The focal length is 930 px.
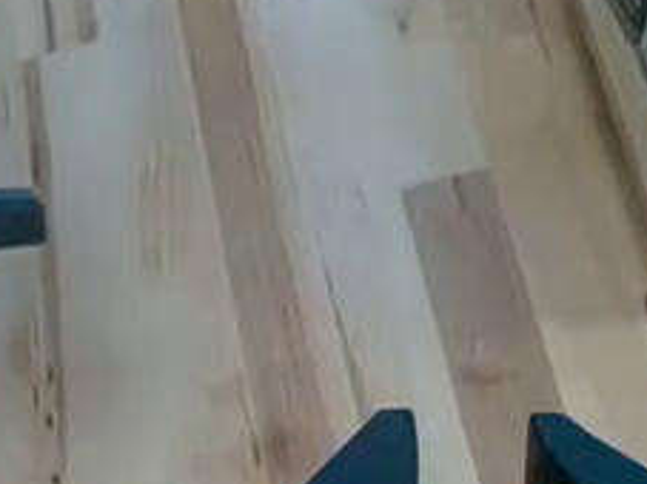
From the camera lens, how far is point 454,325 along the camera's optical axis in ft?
1.345

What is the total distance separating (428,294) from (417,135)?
0.272 ft

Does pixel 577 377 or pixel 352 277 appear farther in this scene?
pixel 352 277

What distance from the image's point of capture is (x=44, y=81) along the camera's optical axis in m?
0.493

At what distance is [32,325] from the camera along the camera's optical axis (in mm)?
439

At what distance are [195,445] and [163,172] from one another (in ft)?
0.451

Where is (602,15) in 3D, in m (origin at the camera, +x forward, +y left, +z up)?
(0.412, -0.126, 0.102)

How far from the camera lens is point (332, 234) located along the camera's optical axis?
1.431ft

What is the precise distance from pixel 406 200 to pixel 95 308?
6.06 inches

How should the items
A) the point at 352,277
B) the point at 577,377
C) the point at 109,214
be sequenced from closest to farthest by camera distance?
the point at 577,377
the point at 352,277
the point at 109,214

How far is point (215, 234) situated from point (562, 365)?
17.3cm

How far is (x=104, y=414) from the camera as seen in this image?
41.6 centimetres

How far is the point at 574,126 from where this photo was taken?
44.1 cm

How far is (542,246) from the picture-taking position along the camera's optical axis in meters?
0.420

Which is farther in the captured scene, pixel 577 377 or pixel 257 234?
pixel 257 234

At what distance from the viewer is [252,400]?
410 mm

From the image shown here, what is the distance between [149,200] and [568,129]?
20.6cm

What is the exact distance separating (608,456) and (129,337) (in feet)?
1.187

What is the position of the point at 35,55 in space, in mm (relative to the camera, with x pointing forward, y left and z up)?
(501, 150, 97)

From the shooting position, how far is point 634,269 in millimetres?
409

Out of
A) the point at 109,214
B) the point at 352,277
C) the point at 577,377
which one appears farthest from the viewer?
the point at 109,214

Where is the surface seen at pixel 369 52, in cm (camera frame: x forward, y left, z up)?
(47.4, -2.4, 9.6)
